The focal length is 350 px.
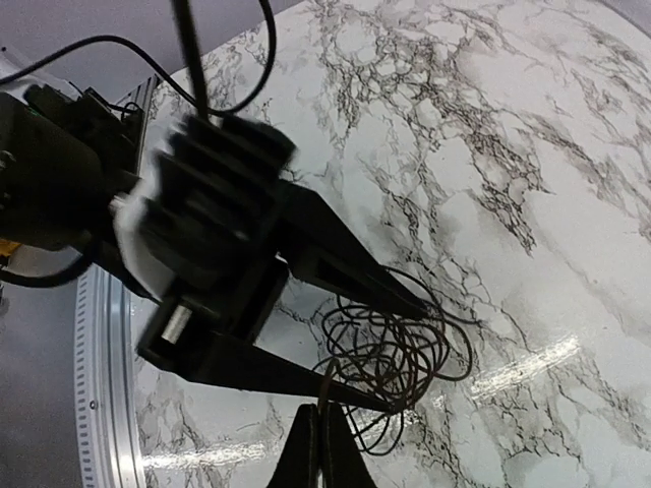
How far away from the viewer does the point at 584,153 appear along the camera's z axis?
0.232m

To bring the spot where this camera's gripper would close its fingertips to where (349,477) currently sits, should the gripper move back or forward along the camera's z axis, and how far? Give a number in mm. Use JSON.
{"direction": "back", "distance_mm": 34}

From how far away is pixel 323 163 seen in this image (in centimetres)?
33.1

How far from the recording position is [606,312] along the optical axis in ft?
0.598

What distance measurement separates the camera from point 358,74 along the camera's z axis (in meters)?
0.370

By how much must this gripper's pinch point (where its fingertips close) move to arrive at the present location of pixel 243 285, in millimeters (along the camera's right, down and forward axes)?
(-31, -34, 45)

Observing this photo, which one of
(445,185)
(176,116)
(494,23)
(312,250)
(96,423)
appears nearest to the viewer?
(312,250)

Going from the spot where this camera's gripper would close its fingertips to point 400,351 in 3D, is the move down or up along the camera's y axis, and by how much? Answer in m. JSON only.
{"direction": "down", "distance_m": 0.024}

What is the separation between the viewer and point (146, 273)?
13.2 cm

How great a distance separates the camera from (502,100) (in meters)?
0.284

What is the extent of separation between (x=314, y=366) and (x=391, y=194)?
0.497ft

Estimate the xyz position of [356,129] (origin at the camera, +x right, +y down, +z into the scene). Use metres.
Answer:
(0.039, -0.111, 0.334)

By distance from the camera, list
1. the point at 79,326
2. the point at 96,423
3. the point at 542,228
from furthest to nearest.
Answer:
the point at 79,326 → the point at 96,423 → the point at 542,228

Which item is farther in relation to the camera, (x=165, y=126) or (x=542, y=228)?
(x=165, y=126)

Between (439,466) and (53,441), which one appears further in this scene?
(53,441)

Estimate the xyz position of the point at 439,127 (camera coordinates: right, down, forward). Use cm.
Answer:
(11.3, -10.5, 29.7)

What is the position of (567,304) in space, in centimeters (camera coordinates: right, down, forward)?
(17.3, 4.3, 19.8)

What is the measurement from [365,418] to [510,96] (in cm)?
30.9

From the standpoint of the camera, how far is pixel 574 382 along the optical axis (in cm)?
17.5

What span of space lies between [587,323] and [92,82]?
886mm

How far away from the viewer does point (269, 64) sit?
446mm

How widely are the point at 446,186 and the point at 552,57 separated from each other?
21.1 centimetres

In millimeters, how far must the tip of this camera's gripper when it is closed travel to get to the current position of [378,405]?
56

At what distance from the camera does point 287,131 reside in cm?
37.1

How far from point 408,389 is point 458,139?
0.695ft

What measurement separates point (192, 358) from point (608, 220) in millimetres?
291

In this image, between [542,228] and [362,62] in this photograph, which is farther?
[362,62]
